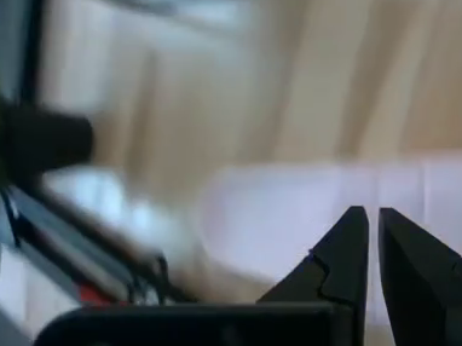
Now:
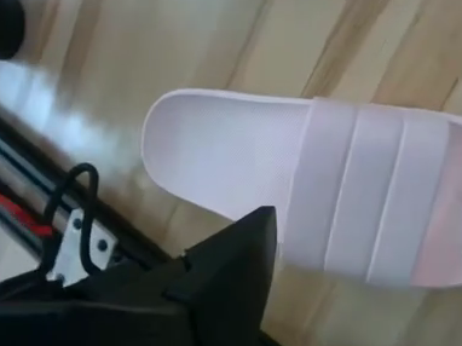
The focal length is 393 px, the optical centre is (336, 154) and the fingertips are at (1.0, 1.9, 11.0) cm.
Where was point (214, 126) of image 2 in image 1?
[260, 197]
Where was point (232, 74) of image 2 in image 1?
[271, 145]
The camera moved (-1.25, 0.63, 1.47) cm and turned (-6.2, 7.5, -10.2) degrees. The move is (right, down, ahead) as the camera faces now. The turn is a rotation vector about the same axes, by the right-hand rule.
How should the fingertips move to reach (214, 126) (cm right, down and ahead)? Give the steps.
In image 1: (260, 197)
Lens distortion: small
Without the rotation = (260, 197) rotated by (6.2, -7.5, 10.2) degrees = (203, 136)
Parallax in x = 203 - 214 = -11 px
Pixels from centre = 203 - 336 = -133 px
Depth = (focal length * move right - pixels from centre * move ahead) / parallax = (393 * (-1.25) - (-133) * 1.47) / (-11) = (-491.25 - (-195.51)) / (-11) = -295.74 / (-11) = 26.9 cm
Right of the camera = (x - centre x) * depth / focal length = (214 - 336) * 26.9 / 393 = -8.4 cm
Down from the camera = (y - centre y) * depth / focal length = (126 - 154) * 26.9 / 393 = -1.9 cm
From the fingertips = (right, down, depth) - fingertips = (-8.4, -1.9, 26.9) - (1.0, 1.9, 11.0) = (-9.4, -3.8, 15.9) cm
Between the fingers? no
